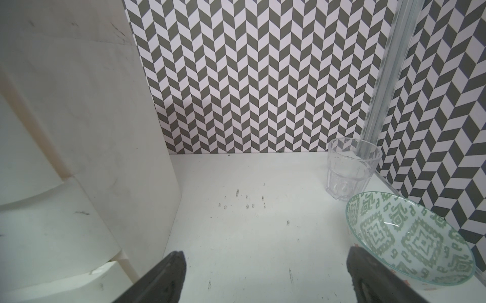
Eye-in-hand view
If we only count the gripper's forward direction, how far is the green-patterned bowl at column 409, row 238 from the fingertips? A rough figure will do.
The axial distance from the jaws to the green-patterned bowl is 0.09 m.

The green-patterned bowl sideways from the fingers: how far? A rough figure will do.
The left-right offset of the green-patterned bowl with respect to the end effector is 0.20 m to the right.

